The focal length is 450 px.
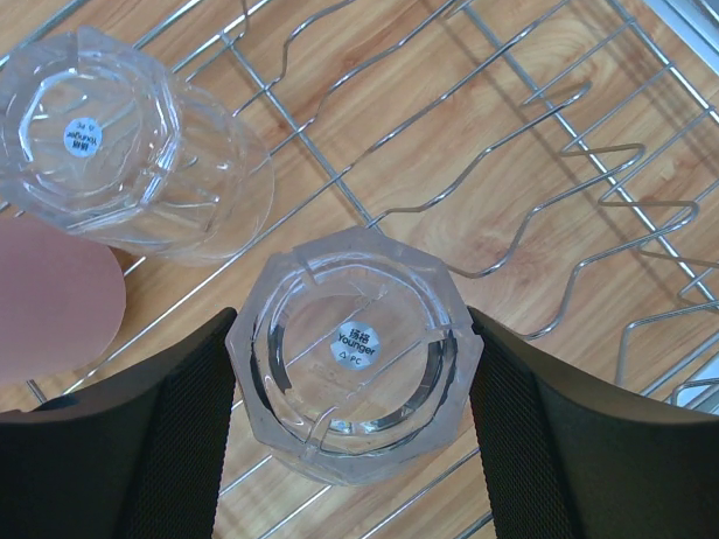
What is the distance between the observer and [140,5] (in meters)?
0.266

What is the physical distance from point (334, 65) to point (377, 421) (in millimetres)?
213

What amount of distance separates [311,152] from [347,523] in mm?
207

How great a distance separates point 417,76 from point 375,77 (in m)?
0.024

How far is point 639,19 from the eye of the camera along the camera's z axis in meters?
0.252

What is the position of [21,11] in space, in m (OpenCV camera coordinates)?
(-0.204, -0.156, 0.269)

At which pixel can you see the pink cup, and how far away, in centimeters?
[43,308], 18.0 centimeters

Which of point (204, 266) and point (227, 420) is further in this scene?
point (204, 266)

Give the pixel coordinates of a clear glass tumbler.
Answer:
(353,351)

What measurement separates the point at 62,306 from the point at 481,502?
0.228 meters

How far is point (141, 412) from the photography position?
79 mm

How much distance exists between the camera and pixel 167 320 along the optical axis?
0.256 m

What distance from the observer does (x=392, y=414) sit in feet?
0.384

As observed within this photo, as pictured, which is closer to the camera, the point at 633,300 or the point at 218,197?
the point at 218,197

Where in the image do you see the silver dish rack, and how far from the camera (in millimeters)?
[539, 139], 252 millimeters

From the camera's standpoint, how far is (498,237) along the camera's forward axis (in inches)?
9.86

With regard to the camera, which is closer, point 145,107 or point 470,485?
point 145,107

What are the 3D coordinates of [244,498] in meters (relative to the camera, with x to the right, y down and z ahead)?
(-0.064, 0.127, 0.250)

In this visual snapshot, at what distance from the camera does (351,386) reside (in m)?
0.123

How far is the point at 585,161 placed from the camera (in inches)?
9.86
